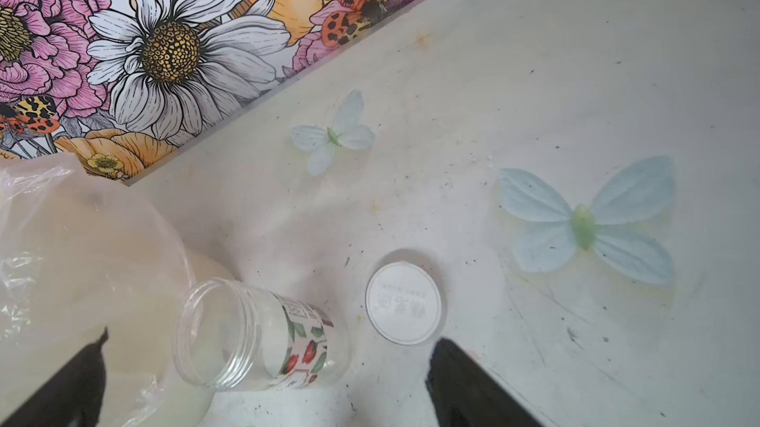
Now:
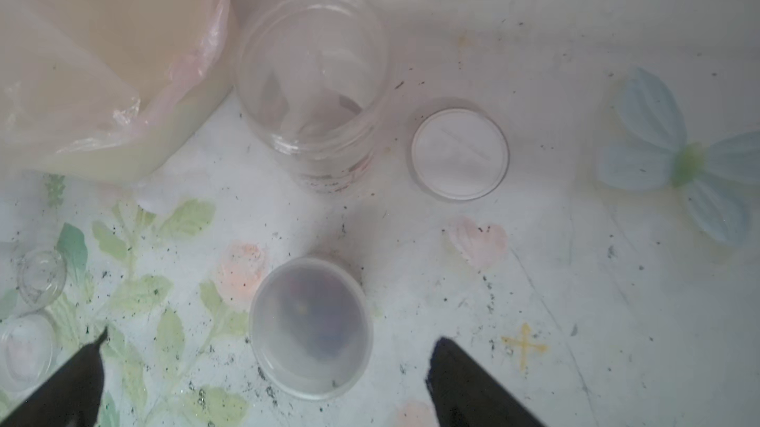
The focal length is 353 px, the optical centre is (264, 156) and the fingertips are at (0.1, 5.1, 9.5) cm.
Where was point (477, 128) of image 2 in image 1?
[405, 273]
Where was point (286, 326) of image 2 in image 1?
out of view
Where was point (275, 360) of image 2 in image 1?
out of view
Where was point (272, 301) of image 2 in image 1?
out of view
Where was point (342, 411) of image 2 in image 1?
out of view
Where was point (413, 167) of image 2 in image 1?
[376, 328]
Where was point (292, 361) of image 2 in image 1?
out of view
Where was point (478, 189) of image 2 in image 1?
[429, 325]
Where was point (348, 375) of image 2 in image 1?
out of view
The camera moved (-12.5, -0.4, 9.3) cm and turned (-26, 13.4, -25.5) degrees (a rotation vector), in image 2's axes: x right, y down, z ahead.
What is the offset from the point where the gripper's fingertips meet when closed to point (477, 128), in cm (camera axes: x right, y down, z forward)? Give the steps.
Match in image 1: (405, 273)
Lens distortion: small
Without the rotation = (405, 273) rotated by (26, -13.4, 25.5) degrees = (289, 137)
Shift in x = 289 − 477 = -188 px
Pixels from centre = 289 − 264 = 25 px
Depth = (focal length × move right − pixels from centre × move ahead) / shift = (353 × (-12.5) − 25 × 9.3) / (-188) = (-4412.5 − 232.5) / (-188) = -4645 / (-188) = 24.7 cm
Right of the camera ≈ 14.9 cm
Down from the camera ≈ -1.8 cm
Offset = (right, down, depth) − fingertips = (14.9, -1.8, 24.7) − (0.1, 5.1, 9.5) = (14.8, -6.9, 15.2) cm
If I closed now, would that point be between the fingertips? no
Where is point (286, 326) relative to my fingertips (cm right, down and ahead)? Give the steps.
Match in image 1: out of view, so can't triangulate
Depth by eye ≈ 15.8 cm
Right of the camera ≈ 1.0 cm
Down from the camera ≈ 7.1 cm
Offset = (right, down, depth) − fingertips = (1.0, 7.1, 15.8) − (0.1, 5.1, 9.5) = (0.9, 2.0, 6.3) cm
If I closed now, would that point be between the fingertips? no
